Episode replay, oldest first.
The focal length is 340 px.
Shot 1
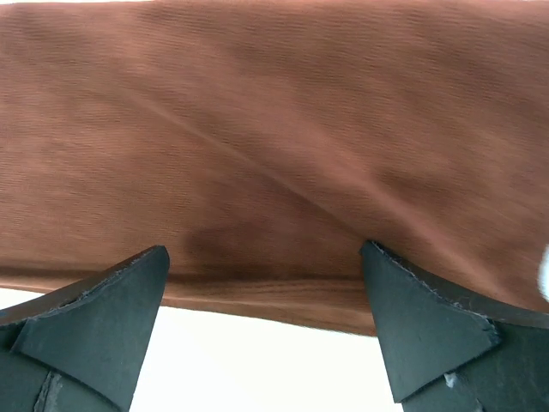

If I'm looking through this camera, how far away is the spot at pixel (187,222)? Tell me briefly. That's 15.1cm.
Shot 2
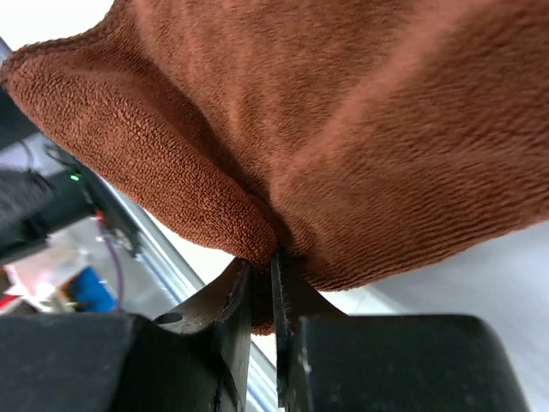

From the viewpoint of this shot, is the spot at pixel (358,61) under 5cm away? No.
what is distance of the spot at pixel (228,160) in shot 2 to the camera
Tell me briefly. Estimated at 13.7cm.
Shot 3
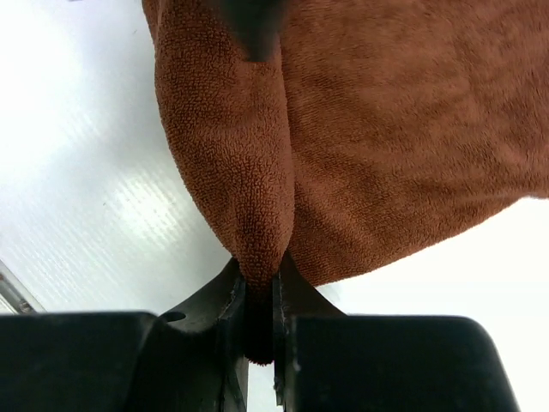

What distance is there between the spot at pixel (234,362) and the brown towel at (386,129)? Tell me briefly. Approximately 13.3cm.
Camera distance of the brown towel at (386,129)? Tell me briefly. That's 16.1cm.
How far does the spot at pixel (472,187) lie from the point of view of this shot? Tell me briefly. Its depth is about 16.2cm.
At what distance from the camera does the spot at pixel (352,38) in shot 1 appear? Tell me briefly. Somewhere near 12.3cm.
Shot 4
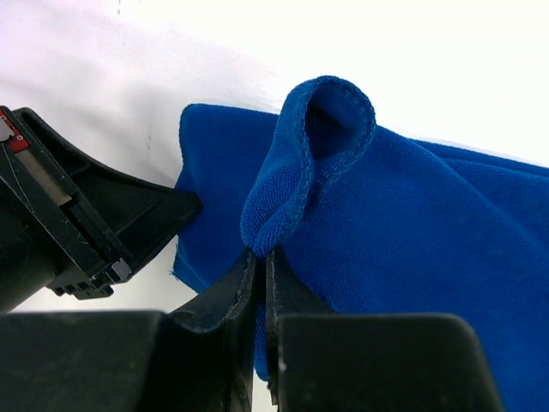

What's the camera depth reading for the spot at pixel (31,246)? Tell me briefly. Roughly 14.7cm from the viewpoint.
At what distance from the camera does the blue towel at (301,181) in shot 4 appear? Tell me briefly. 13.0cm.
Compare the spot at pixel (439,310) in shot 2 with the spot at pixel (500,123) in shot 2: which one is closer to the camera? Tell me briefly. The spot at pixel (500,123) in shot 2 is closer to the camera.
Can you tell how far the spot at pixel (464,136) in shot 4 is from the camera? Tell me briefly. Maybe 18.6cm.
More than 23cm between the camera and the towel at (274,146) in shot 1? No.
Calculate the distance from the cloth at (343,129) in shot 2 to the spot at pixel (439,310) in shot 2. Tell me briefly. Looks like 7.0cm.
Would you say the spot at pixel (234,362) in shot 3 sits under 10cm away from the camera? Yes.
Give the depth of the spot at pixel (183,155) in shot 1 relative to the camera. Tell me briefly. Looks like 14.3cm.
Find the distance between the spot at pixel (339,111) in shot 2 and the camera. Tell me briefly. The spot at pixel (339,111) in shot 2 sits about 10.0cm away.
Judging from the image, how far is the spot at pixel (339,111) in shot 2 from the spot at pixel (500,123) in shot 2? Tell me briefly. Close to 4.2cm.
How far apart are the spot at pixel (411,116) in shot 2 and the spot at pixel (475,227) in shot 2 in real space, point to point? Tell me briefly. ~3.3cm
